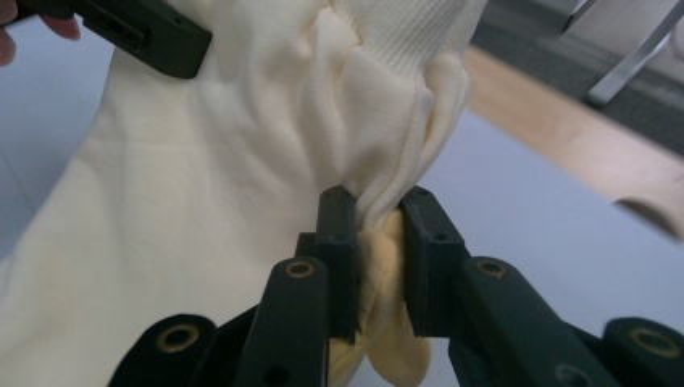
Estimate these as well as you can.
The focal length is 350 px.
The camera sees the spot at (212, 189) at a depth of 14.1 centimetres.
The spot at (641, 92) lies at roughly 115.7 centimetres from the camera.
Relative to the spot at (358, 133), the spot at (79, 281) is further back by 8.2 centimetres.
Looking through the camera, the spot at (446, 279) is about 7.6 centimetres away.
In terms of distance to the camera, between the spot at (387, 241) and the spot at (36, 200) the larger belongs to the spot at (36, 200).
The spot at (36, 200) lies at a distance from the spot at (387, 241) of about 28.0 centimetres.
